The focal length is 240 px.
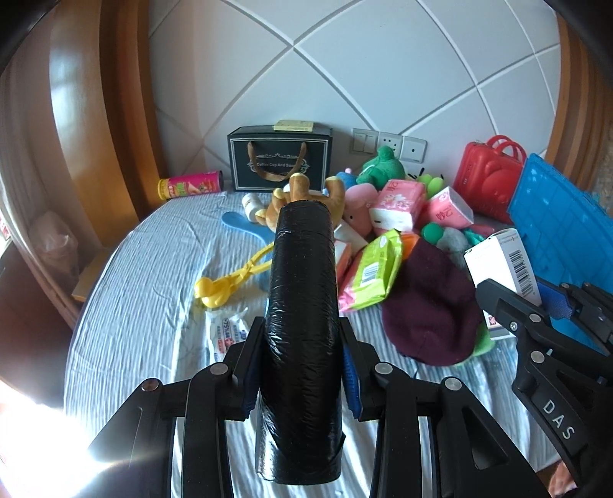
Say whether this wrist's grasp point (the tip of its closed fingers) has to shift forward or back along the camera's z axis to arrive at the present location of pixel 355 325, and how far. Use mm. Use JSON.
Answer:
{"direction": "forward", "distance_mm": 241}

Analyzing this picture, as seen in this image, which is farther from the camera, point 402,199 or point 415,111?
point 415,111

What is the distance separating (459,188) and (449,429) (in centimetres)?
84.0

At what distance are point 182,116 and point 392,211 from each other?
0.697 m

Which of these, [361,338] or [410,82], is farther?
[410,82]

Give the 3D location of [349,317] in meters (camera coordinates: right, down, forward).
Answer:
(0.078, 0.093, 0.381)

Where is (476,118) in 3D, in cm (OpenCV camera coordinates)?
(60.1, -49.3, 53.4)

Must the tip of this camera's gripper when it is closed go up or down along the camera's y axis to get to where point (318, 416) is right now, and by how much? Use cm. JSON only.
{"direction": "down", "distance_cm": 2.8}

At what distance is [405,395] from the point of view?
0.063 metres

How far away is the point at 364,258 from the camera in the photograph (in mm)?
398

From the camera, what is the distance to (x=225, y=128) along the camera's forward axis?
0.636 metres

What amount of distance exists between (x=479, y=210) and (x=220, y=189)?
0.852 m

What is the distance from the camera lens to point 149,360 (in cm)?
30.5

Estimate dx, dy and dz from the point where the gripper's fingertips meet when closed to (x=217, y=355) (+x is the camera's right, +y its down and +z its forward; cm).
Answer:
(-12.3, 10.1, 18.0)

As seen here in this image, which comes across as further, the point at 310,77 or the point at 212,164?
the point at 212,164

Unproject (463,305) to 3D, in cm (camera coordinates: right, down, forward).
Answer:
(27.3, 7.4, 32.9)

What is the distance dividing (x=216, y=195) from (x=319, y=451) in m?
0.706

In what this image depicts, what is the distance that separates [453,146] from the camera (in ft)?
2.051

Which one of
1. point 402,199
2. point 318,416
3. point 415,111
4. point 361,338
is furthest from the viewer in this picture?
point 415,111

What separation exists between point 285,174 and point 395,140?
374 millimetres

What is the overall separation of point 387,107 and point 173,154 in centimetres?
72.4

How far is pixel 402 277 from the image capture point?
34.4cm

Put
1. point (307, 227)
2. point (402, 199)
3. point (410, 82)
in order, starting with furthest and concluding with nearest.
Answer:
point (410, 82) > point (402, 199) > point (307, 227)

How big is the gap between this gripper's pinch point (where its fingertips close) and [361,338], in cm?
25.8

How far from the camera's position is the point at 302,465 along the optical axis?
0.229 ft

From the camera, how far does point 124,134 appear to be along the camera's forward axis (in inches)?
19.75

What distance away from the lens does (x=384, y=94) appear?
542 mm
